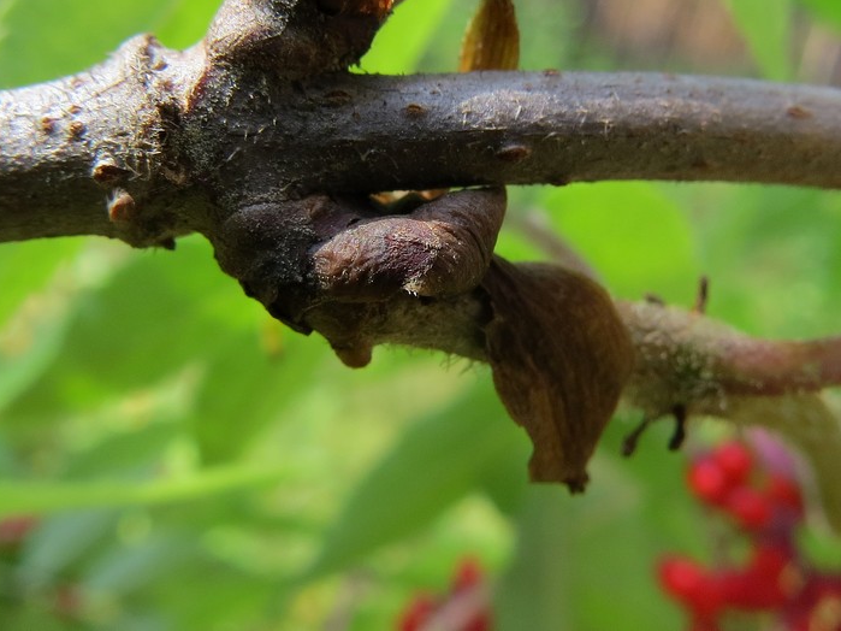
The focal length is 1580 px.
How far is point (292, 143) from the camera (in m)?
0.082
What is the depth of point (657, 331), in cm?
9.0
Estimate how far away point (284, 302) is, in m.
0.080
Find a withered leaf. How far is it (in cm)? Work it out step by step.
Pixel: (555, 361)
Edge pixels: (538, 265), (579, 491)
Apparent span = sqrt((579 - 538)^2 + (491 - 265)^2) = 230 px
Actual span: about 1.2 cm
Distance = focal length * actual span / apparent span = 1580 * 1.2 / 230 = 8.2 cm
